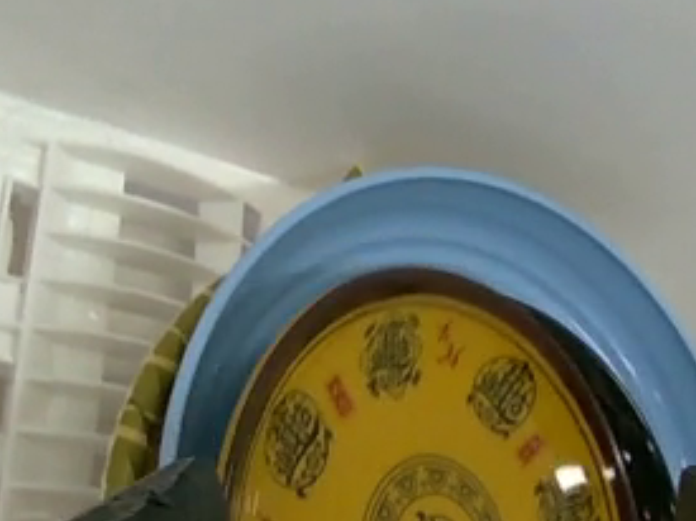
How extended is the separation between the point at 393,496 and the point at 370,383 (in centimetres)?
2.9

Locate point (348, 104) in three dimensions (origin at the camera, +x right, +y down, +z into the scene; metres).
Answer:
(0.001, -0.047, 0.314)

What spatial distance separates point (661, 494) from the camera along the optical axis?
0.897 ft

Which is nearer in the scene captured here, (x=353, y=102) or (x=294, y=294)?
(x=294, y=294)

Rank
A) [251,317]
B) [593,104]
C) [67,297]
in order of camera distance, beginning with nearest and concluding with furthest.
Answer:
1. [251,317]
2. [67,297]
3. [593,104]

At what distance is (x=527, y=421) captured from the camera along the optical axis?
0.886 ft

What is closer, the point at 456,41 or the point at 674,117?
the point at 456,41

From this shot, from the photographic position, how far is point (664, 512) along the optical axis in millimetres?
272

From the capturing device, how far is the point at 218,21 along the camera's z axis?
0.286 meters

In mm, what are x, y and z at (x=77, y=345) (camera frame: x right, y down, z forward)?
(-73, 24, 284)

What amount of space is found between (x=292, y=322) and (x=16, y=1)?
0.116 metres

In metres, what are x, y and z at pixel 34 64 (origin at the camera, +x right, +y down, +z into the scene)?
(-0.086, -0.054, 0.298)

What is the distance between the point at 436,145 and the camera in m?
0.330

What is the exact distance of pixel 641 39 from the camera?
0.288m

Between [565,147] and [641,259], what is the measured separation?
7.5cm

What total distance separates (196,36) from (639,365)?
16.4 centimetres

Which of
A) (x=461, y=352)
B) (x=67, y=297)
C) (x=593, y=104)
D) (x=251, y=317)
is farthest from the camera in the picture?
(x=593, y=104)

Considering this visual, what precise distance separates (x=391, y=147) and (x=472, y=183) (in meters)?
0.048

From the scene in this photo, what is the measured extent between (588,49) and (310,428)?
14.1cm

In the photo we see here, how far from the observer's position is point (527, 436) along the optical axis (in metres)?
0.269

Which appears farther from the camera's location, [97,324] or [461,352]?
[97,324]

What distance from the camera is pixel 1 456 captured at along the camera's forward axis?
10.33 inches

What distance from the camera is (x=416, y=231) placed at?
0.929 feet
